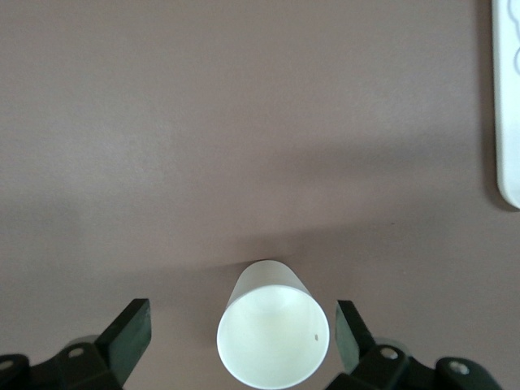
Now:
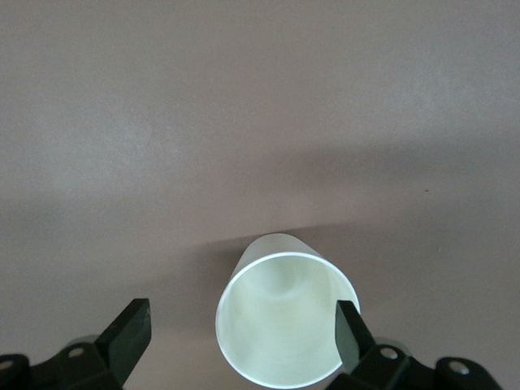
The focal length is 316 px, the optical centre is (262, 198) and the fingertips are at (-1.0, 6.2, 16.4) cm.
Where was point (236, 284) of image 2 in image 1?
[234, 303]
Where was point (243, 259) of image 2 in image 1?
[240, 280]
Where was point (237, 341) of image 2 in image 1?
[234, 350]
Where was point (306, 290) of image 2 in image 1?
[292, 308]
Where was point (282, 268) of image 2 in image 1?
[272, 289]
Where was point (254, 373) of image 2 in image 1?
[247, 376]
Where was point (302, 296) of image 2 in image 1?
[288, 314]
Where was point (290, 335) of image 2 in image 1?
[277, 345]
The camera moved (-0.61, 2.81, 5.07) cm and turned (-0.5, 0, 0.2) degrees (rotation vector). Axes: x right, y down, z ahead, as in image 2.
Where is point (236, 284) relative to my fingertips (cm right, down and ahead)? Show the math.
Match in image 1: (234, 303)
Lens distortion: small
With the camera's turn undone = (234, 303) rotated by (0.5, 0, -0.2) degrees = (234, 300)
Shift in y = 300 - 284 = 16 px
Pixels from centre = 300 - 198 = 102 px
Depth = (focal length * move down - pixels from centre * move ahead) / shift = (316 * 2.81 - 102 * 5.07) / 16 = (887.96 - 517.14) / 16 = 370.82 / 16 = 23.2 cm
Right of the camera = (x - centre x) * depth / focal length = (236 - 262) * 23.2 / 316 = -1.9 cm
Down from the camera = (y - centre y) * depth / focal length = (284 - 198) * 23.2 / 316 = 6.3 cm
From the fingertips = (right, down, depth) - fingertips = (-1.9, 6.3, 23.2) - (-1.0, 6.2, 16.4) = (-0.9, 0.1, 6.8) cm
Would closing now pinch that exact spot? no
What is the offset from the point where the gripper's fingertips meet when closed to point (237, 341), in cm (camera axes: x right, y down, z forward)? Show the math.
Match in image 1: (234, 350)
Lens distortion: small
With the camera's turn undone = (234, 350) rotated by (0.5, 0, -0.2) degrees = (235, 347)
Shift in y = 347 - 341 = 6 px, too small to triangulate
Depth by eye ~ 18.1 cm
Right of the camera = (x - centre x) * depth / focal length = (237 - 262) * 18.1 / 316 = -1.4 cm
Down from the camera = (y - centre y) * depth / focal length = (341 - 198) * 18.1 / 316 = 8.2 cm
From the fingertips = (right, down, depth) - fingertips = (-1.4, 8.2, 18.1) - (-1.0, 6.2, 16.4) = (-0.4, 2.0, 1.7) cm
Would closing now pinch that exact spot? no
